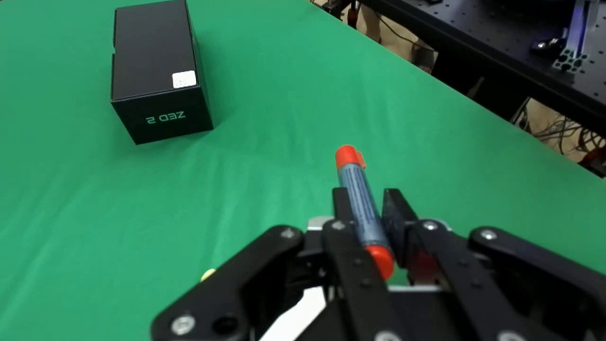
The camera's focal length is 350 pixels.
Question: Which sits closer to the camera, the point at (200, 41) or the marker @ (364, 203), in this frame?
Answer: That would be the marker @ (364, 203).

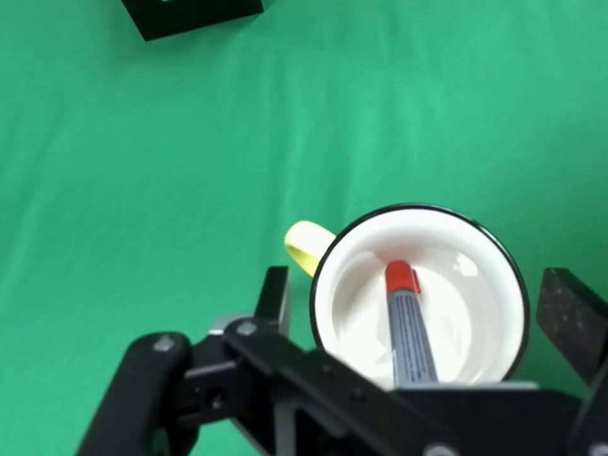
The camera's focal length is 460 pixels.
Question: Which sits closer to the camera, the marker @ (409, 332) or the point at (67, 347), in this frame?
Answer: That would be the marker @ (409, 332).

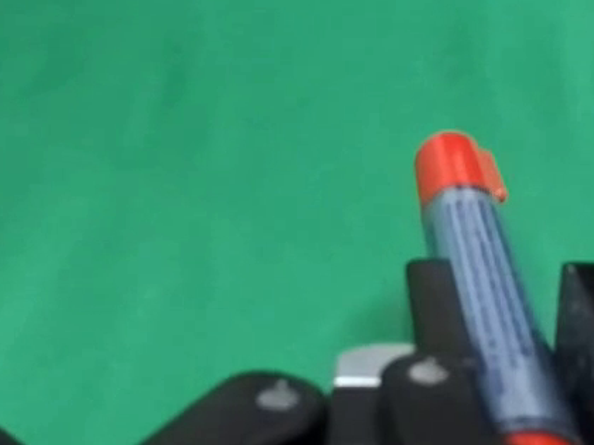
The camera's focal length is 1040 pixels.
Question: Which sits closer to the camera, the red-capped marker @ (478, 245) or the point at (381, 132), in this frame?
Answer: That would be the red-capped marker @ (478, 245).

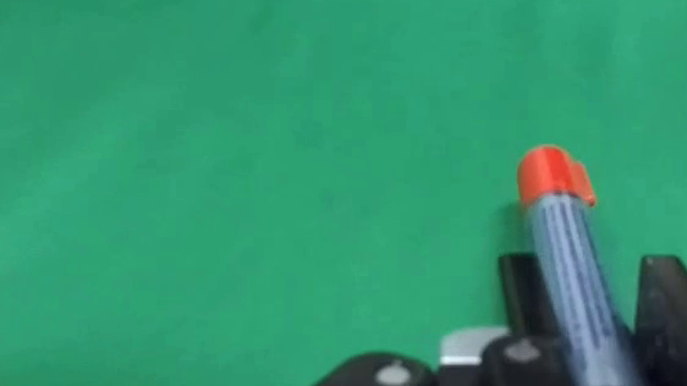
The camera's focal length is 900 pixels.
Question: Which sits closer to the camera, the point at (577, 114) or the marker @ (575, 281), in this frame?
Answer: That would be the marker @ (575, 281).

